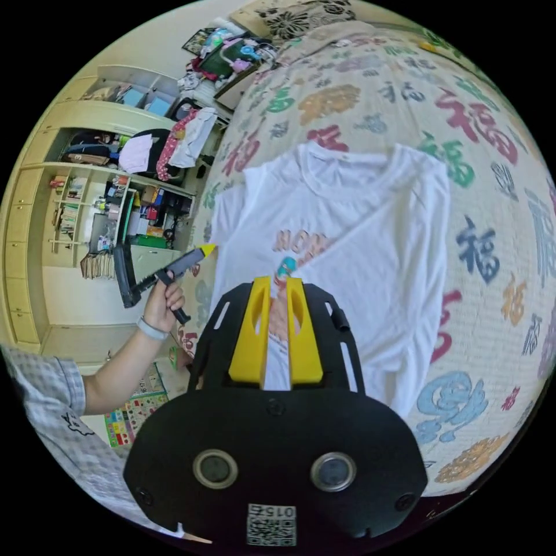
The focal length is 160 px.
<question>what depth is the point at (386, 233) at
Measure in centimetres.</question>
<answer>19.3cm</answer>
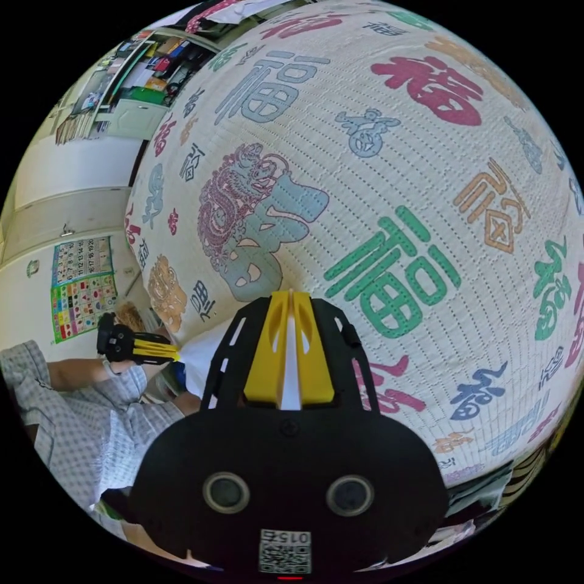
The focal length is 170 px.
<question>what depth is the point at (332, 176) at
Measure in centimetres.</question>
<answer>12.4cm</answer>
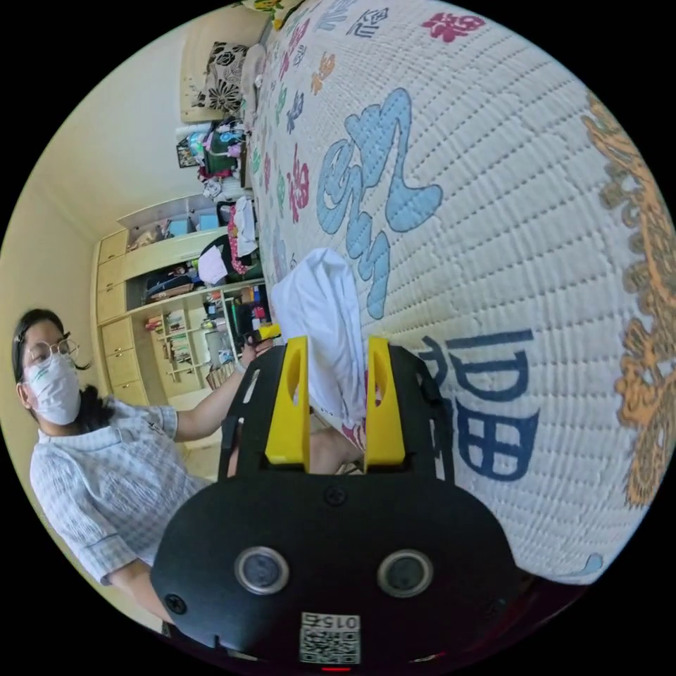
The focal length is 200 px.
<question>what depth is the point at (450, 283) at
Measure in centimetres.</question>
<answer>8.6cm</answer>
